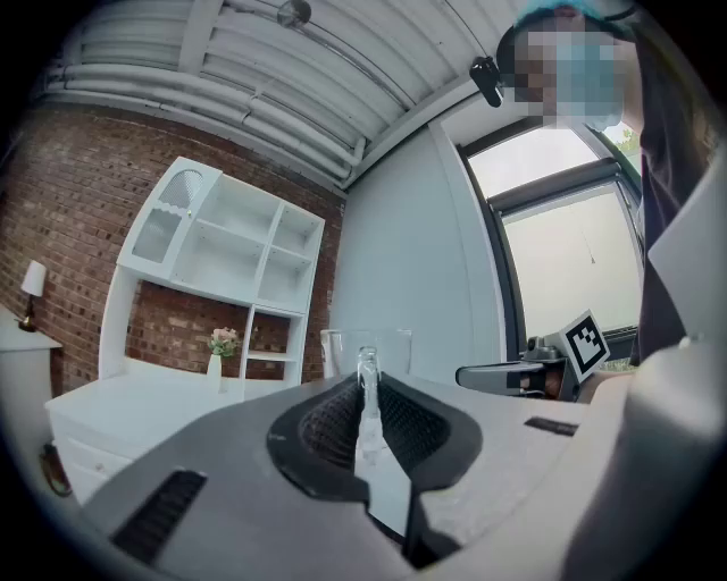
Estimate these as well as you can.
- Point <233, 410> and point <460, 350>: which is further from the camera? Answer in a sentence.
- Point <460, 350> is farther.
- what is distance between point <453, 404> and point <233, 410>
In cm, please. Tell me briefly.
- approx 9.5 cm
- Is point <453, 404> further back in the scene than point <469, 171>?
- no
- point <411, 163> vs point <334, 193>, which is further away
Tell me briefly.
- point <334, 193>
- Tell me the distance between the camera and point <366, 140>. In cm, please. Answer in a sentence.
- Its depth is about 143.9 cm.
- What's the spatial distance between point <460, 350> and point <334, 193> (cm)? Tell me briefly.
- Looks like 181.5 cm.
